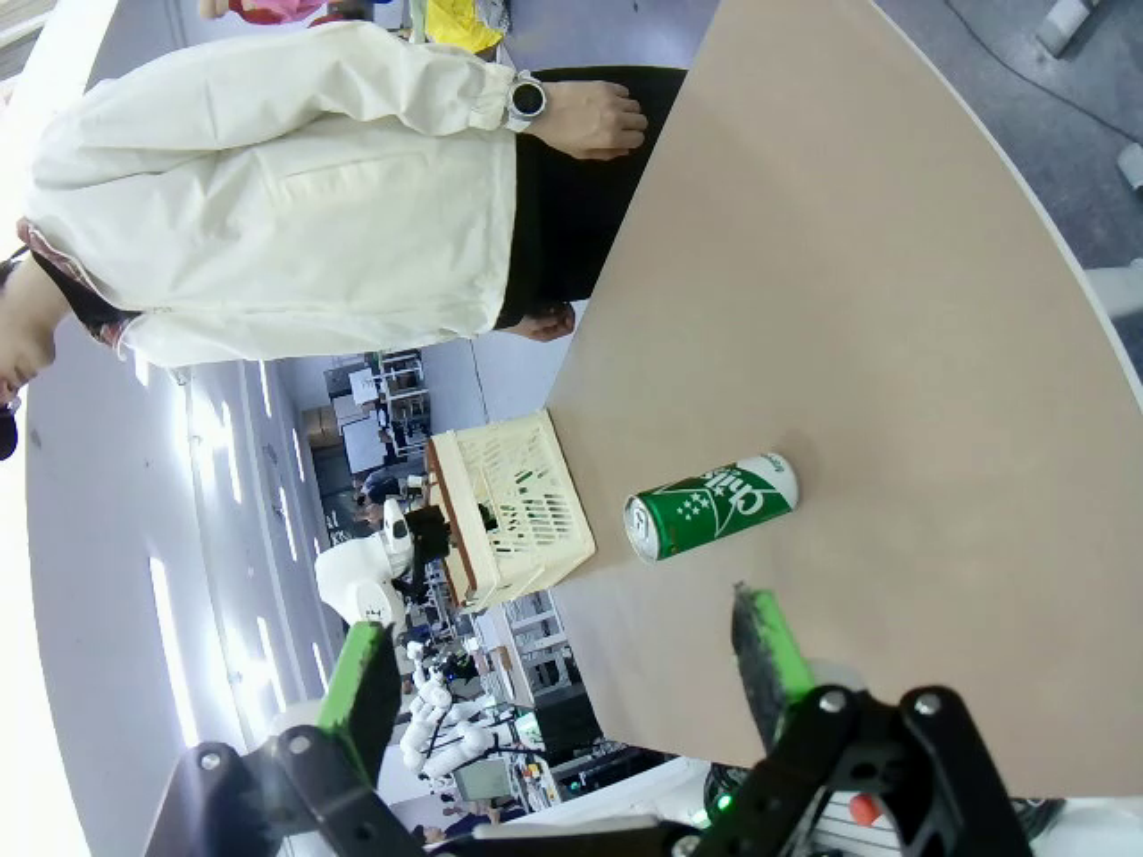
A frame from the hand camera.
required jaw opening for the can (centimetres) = 4.8
